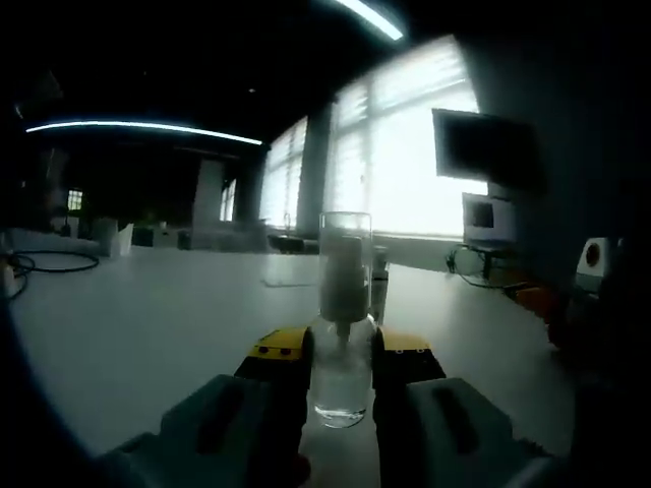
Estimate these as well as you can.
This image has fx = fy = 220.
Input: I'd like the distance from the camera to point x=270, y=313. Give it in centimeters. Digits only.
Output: 31.4
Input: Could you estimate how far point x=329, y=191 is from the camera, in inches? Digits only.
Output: 96.9
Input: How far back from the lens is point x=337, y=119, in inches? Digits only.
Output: 95.7
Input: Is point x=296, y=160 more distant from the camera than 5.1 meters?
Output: no
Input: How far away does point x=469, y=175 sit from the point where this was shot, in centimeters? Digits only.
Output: 81.7
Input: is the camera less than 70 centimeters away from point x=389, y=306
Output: yes
